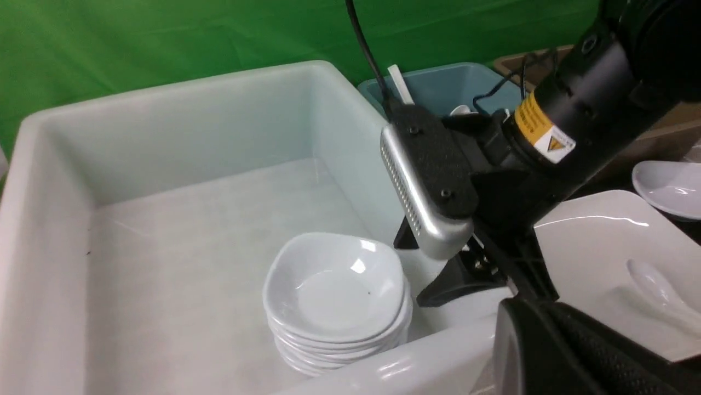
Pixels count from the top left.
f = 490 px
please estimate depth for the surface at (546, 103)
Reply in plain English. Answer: It's 25.3 cm away.
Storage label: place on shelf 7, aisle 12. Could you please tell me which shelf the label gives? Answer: The label gives shelf 7.
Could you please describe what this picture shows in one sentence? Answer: A black robot arm with a gripper is beside a large white bin holding a stack of white bowls, with a white spoon on a white dish to the right and a green backdrop behind.
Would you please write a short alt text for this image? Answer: A black robotic gripper next to a stack of white bowls in a white bin.
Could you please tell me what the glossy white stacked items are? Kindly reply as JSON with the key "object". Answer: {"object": "bowls"}
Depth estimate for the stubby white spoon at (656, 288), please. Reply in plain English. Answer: 53.8 cm or so.
